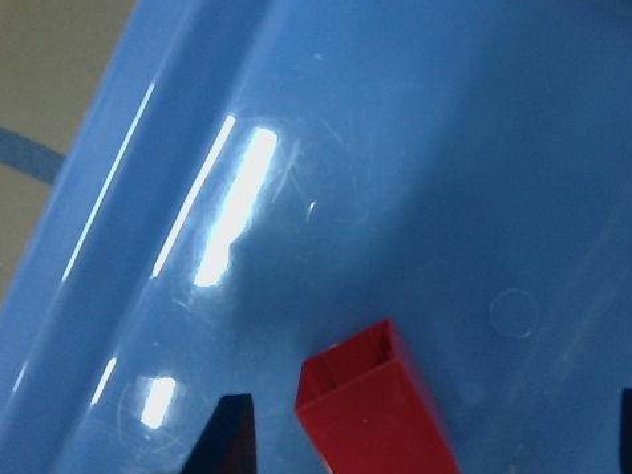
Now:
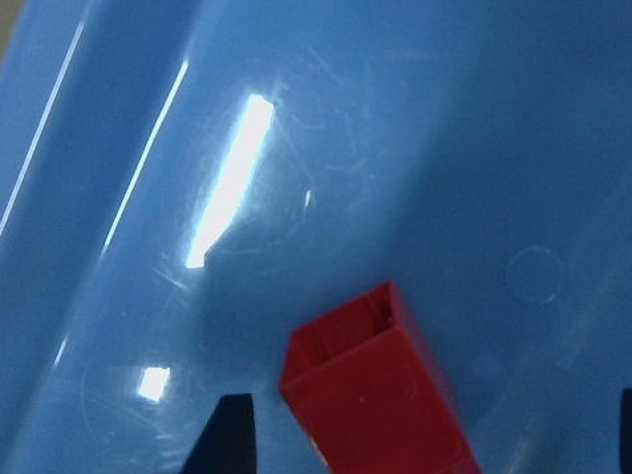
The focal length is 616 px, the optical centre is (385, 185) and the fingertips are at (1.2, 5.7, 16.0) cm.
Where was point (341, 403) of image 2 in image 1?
[348, 424]
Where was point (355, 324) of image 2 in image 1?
[358, 356]
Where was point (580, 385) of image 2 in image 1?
[558, 412]
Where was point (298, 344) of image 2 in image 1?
[309, 373]
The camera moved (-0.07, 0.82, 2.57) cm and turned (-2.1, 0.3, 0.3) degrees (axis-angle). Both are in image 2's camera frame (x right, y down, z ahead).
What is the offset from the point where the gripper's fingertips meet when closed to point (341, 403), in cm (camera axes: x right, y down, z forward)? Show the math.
Match in image 1: (348, 424)
Lens distortion: small
Corrected for the turn = (348, 424) rotated by (2.1, -0.3, -0.3) degrees = (346, 399)
Shift in x = 346 - 341 = 5 px, too small to triangulate
Depth by eye ~ 13.8 cm
Right of the camera = (x - centre x) * depth / focal length = (341 - 385) * 13.8 / 616 = -1.0 cm
Down from the camera = (y - centre y) * depth / focal length = (403 - 185) * 13.8 / 616 = 4.9 cm
Offset = (right, down, depth) - fingertips = (-1.0, 4.9, 13.8) - (1.2, 5.7, 16.0) = (-2.2, -0.8, -2.2) cm
Between the fingers? maybe
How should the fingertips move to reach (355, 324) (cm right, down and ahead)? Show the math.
Match in image 1: (358, 356)
Lens distortion: small
Corrected for the turn = (358, 356) rotated by (2.1, -0.3, -0.3) degrees = (356, 332)
Shift in y = 332 - 324 = 8 px, too small to triangulate
Depth by eye ~ 15.3 cm
Right of the camera = (x - centre x) * depth / focal length = (355 - 385) * 15.3 / 616 = -0.7 cm
Down from the camera = (y - centre y) * depth / focal length = (324 - 185) * 15.3 / 616 = 3.5 cm
Offset = (right, down, depth) - fingertips = (-0.7, 3.5, 15.3) - (1.2, 5.7, 16.0) = (-1.9, -2.2, -0.7) cm
Between the fingers? no
